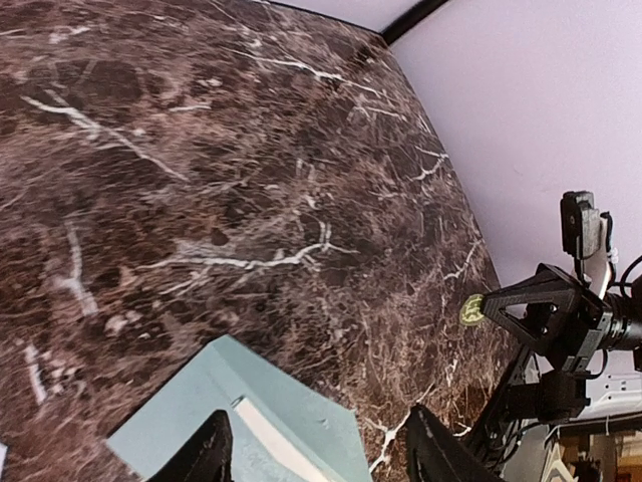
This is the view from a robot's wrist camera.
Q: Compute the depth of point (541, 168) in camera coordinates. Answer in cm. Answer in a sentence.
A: Point (541, 168) has a depth from the camera of 55.2 cm.
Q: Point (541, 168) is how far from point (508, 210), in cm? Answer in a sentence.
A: Between point (508, 210) and point (541, 168), the distance is 11.3 cm.
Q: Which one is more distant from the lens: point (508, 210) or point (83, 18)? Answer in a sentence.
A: In this photo, of point (508, 210) and point (83, 18), the more distant one is point (508, 210).
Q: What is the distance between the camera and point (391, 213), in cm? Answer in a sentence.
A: Point (391, 213) has a depth from the camera of 44.0 cm.
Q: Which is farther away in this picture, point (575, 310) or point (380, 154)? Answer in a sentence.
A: Depth comparison of point (575, 310) and point (380, 154): the farther is point (380, 154).
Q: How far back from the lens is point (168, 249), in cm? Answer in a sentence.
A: The estimated depth of point (168, 249) from the camera is 25.0 cm.
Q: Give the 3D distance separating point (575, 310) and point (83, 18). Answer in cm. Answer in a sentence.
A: The straight-line distance between point (575, 310) and point (83, 18) is 53.8 cm.
